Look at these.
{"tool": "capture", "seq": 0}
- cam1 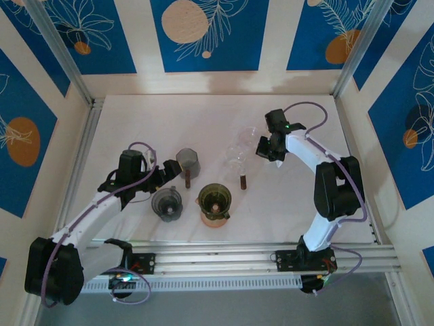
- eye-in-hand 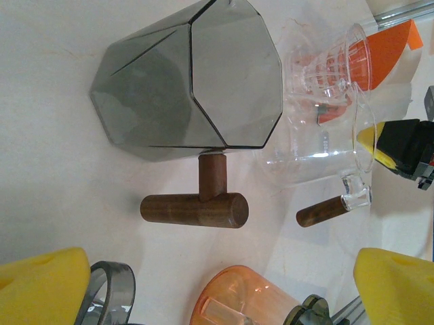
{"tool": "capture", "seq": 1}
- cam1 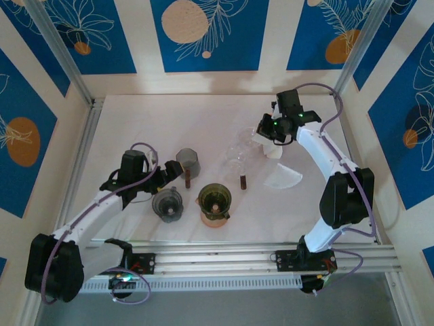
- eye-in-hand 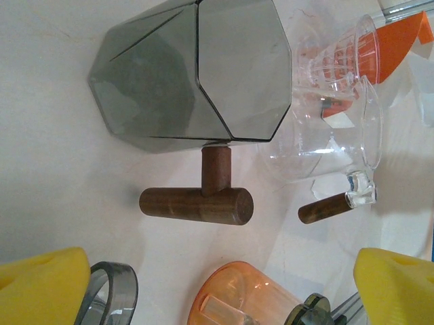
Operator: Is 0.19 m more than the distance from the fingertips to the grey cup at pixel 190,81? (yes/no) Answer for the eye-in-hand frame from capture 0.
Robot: Yes
